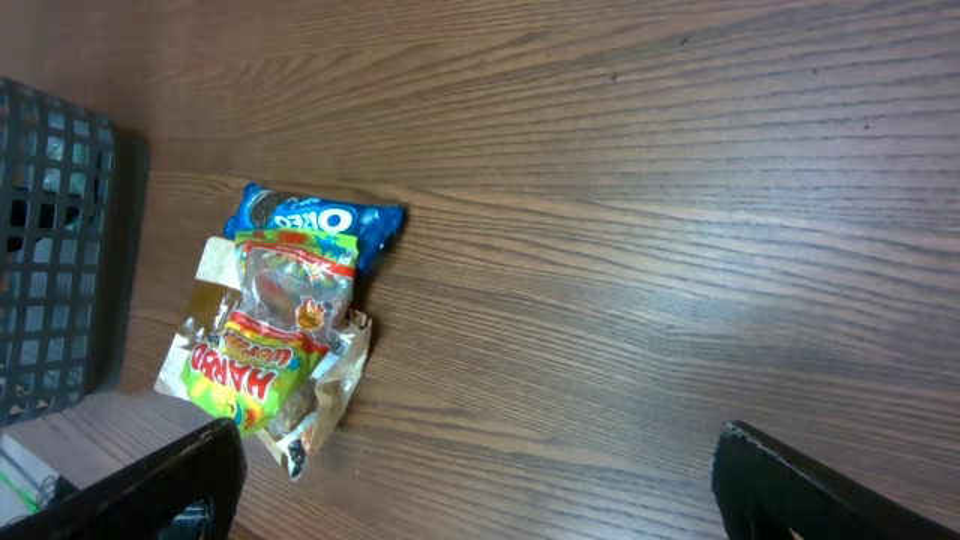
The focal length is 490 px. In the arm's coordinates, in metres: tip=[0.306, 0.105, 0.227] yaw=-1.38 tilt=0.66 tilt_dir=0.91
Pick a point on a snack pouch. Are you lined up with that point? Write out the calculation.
Snack pouch: pixel (272, 210)
Spot straight below the gripper: (650, 342)
Gap right in the image ≈ -0.309 m
Gap up in the image ≈ 0.102 m
Image right, in the arm's axes = (cos(yaw), sin(yaw)) = (cos(-1.38), sin(-1.38)) = (0.190, -0.982)
Image up, in the arm's axes = (-sin(yaw), cos(yaw)) = (0.982, 0.190)
Move = gap right * image right + gap up * image up = -0.309 * (0.190, -0.982) + 0.102 * (0.982, 0.190) = (0.041, 0.323) m
Target = tip + move = (0.306, 0.105) + (0.041, 0.323) = (0.347, 0.428) m
Distance to move = sqrt(0.041^2 + 0.323^2) = 0.326 m
Lined up (within 0.02 m)? 0.326 >= 0.02, so no
